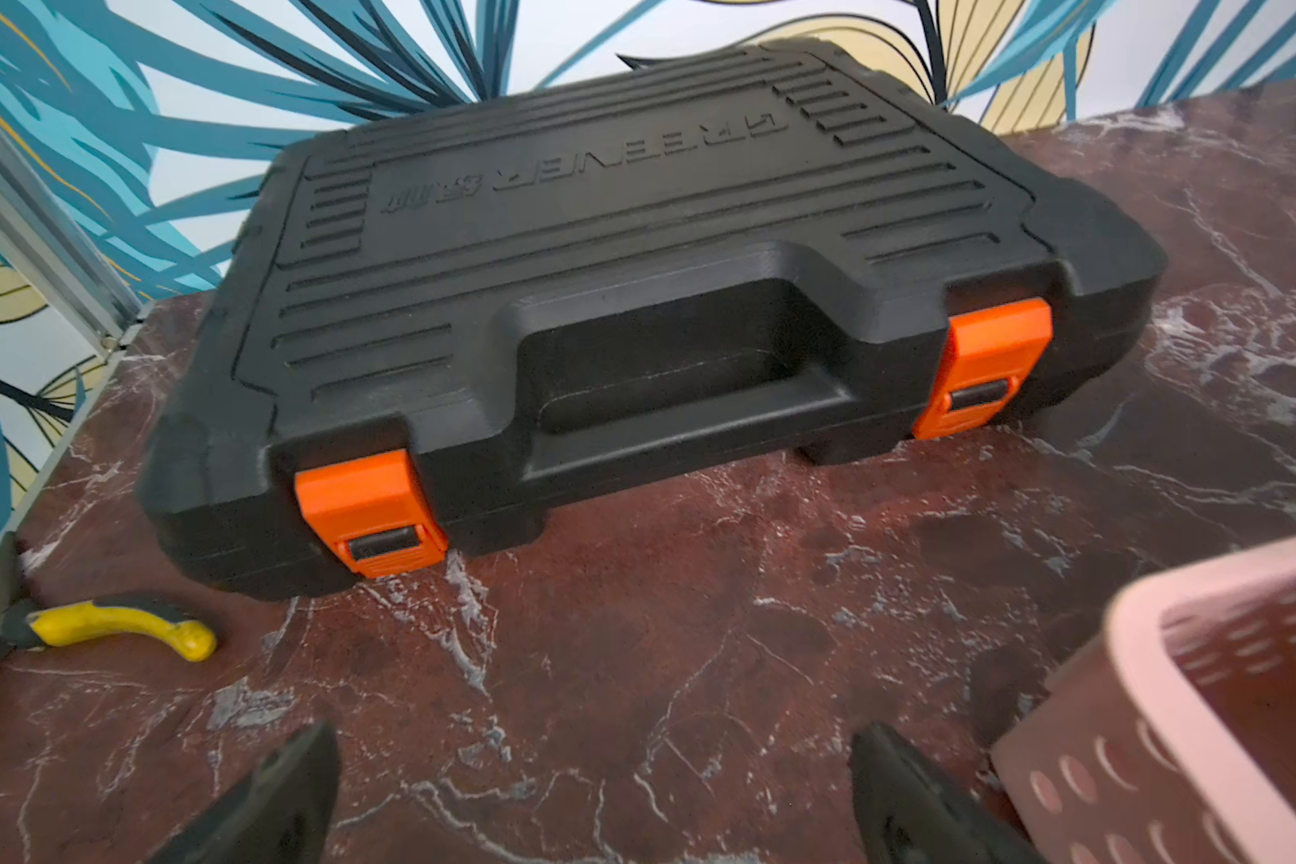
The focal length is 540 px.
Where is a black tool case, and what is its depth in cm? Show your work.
Location: (593, 288)
Endpoints: (169, 403), (1061, 178)
Span in the image = √((1061 - 169)² + (403 - 178)²) = 920 px
Actual span ≈ 34.4 cm
Depth = focal length × actual span / span in the image = 540 × 34.4 / 920 = 20.2 cm
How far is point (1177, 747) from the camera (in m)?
0.089
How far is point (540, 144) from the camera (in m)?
0.288
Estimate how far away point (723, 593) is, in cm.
20.3
